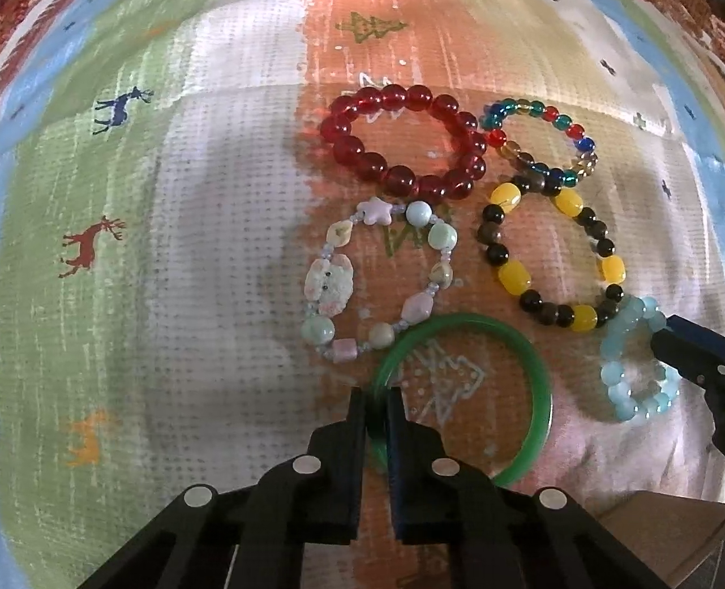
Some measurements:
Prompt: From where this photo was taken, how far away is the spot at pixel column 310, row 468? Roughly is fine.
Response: About 0.07 meters.

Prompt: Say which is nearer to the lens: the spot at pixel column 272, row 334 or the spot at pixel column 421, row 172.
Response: The spot at pixel column 272, row 334.

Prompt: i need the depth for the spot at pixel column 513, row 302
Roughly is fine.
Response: About 0.13 meters.

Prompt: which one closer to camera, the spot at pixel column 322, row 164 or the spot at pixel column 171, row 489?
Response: The spot at pixel column 171, row 489.

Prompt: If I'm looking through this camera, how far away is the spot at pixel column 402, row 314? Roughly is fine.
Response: About 0.12 meters.

